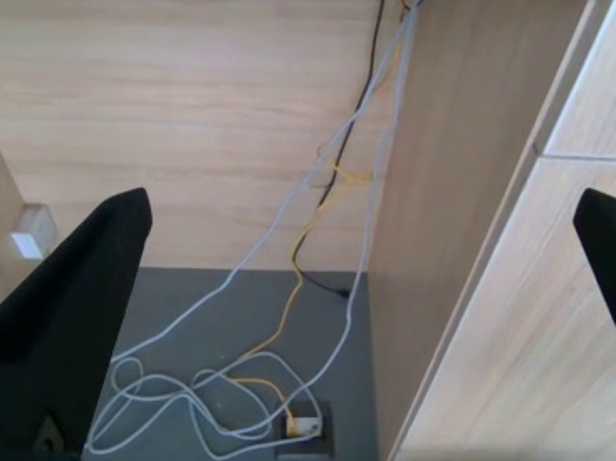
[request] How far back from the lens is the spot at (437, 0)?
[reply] Roughly 0.721 meters.
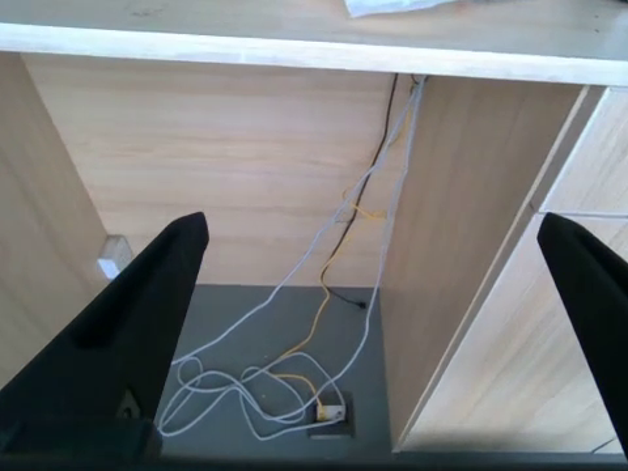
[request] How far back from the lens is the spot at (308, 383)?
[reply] Roughly 1.120 meters.
